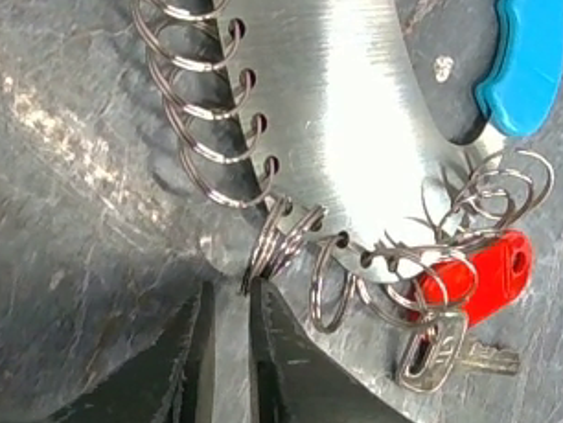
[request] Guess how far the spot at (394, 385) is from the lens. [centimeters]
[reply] about 19.1 cm
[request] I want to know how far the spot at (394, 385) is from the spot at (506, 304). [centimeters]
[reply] about 4.6 cm
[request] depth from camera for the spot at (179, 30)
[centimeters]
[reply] about 14.2 cm
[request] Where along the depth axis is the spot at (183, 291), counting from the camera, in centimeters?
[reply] about 14.9 cm
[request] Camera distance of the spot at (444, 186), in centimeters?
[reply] about 19.0 cm
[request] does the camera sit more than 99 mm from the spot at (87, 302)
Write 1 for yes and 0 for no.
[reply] 1
